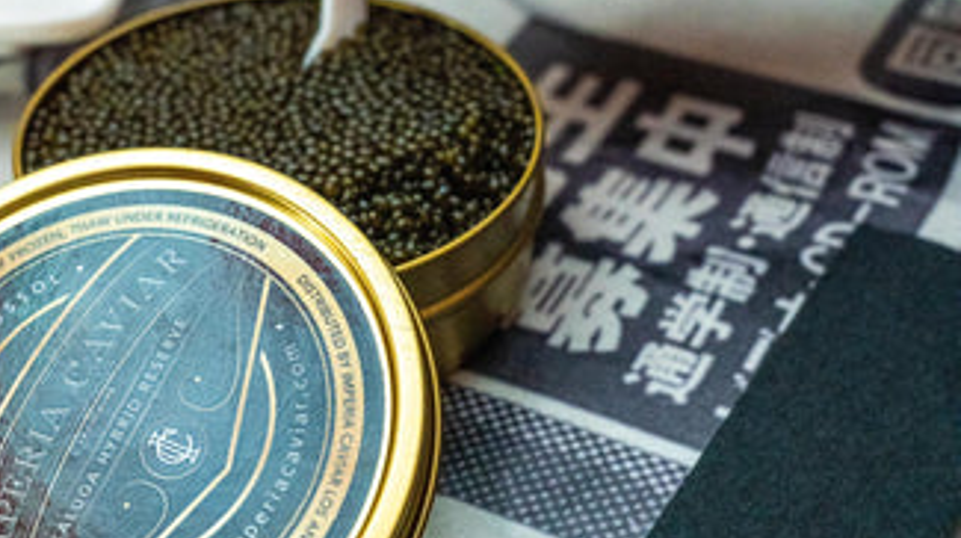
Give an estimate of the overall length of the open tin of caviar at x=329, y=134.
About 98 millimeters.
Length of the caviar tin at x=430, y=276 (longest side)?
About 93 millimeters.
